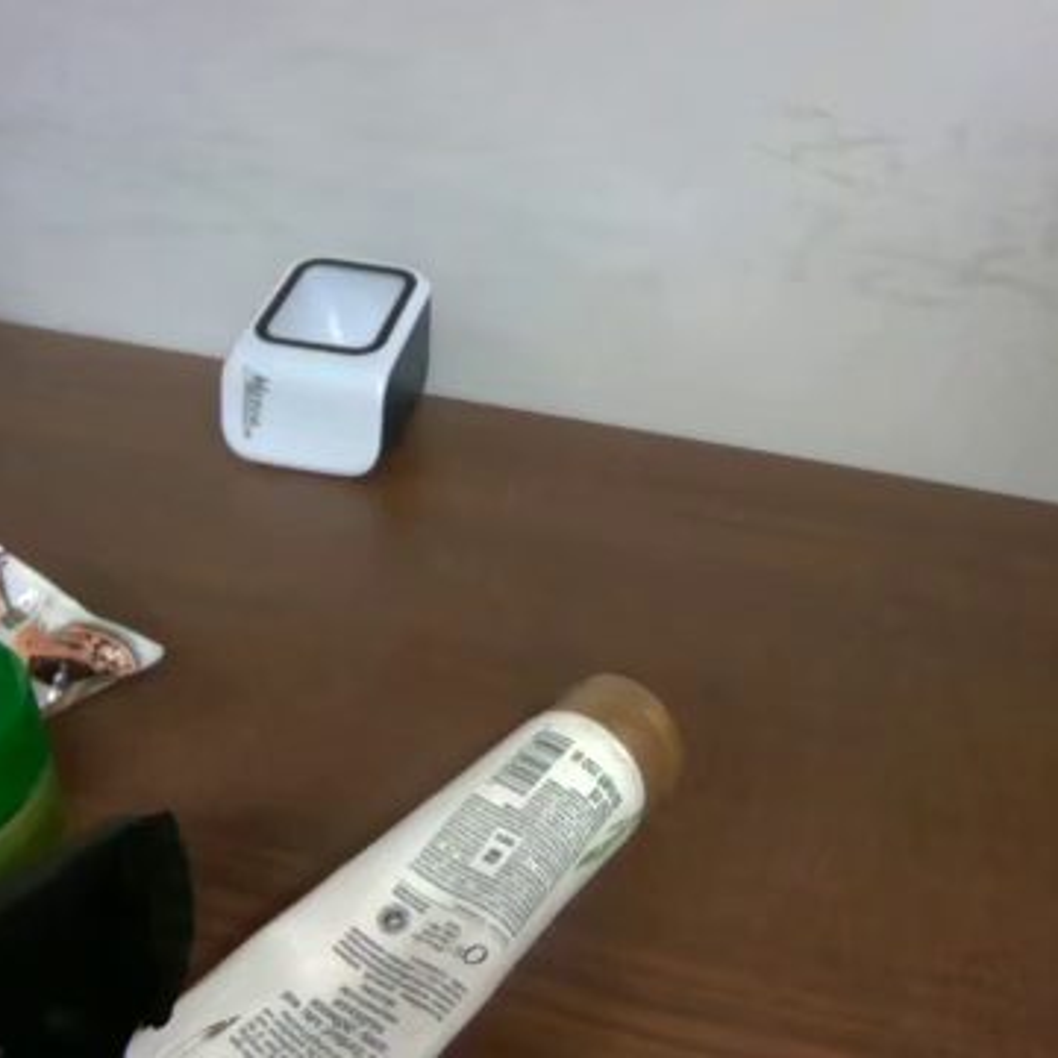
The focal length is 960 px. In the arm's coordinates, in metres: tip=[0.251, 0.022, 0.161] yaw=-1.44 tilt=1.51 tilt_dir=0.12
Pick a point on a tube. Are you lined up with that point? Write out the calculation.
Tube: at (371, 968)
Going straight down, the gripper lands: below the picture
Offset right in the picture ≈ -0.052 m
Offset up in the picture ≈ 0.087 m
Picture right, in the arm's axes = (cos(yaw), sin(yaw)) = (cos(-1.44), sin(-1.44)) = (0.130, -0.991)
Picture up, in the arm's axes = (-sin(yaw), cos(yaw)) = (0.991, 0.130)
Move = offset right × picture right + offset up × picture up = -0.052 × (0.130, -0.991) + 0.087 × (0.991, 0.130) = (0.079, 0.063) m
Target = tip + move = (0.251, 0.022) + (0.079, 0.063) = (0.330, 0.085) m
Distance to move = √(0.079² + 0.063²) = 0.101 m
Lined up (within 0.02 m)? 0.101 ≥ 0.02, so no
